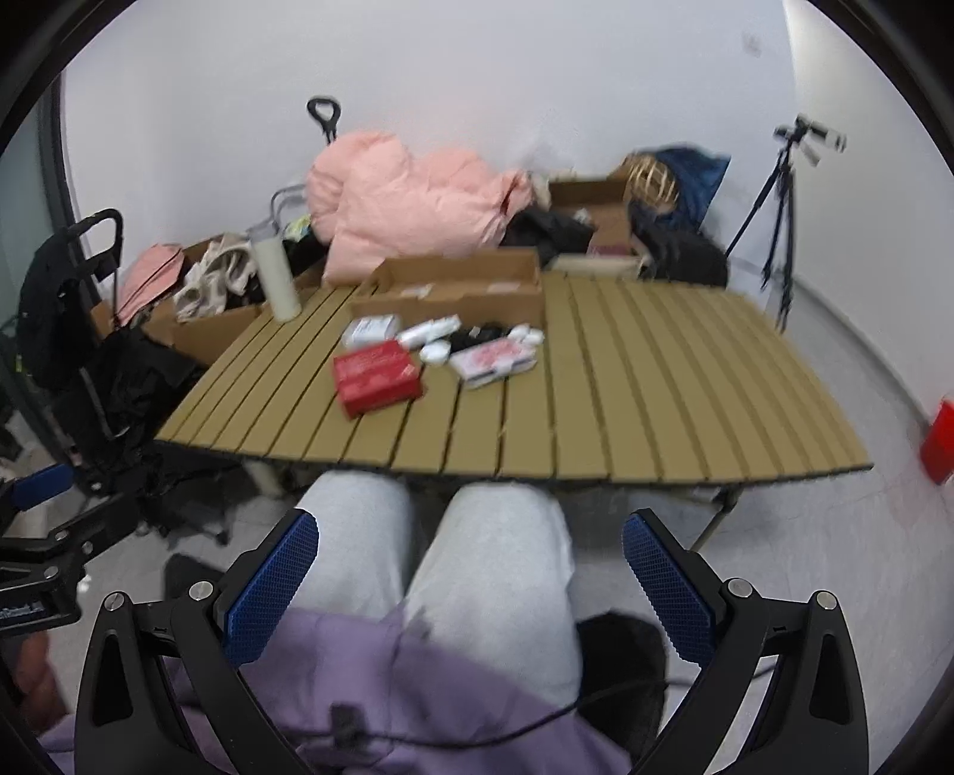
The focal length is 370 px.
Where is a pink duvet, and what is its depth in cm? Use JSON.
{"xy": [379, 202], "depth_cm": 67.3}
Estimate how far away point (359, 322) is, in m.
0.556
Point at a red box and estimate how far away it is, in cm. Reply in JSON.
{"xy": [372, 378], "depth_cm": 44.3}
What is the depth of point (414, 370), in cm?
44.8
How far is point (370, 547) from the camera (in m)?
0.334
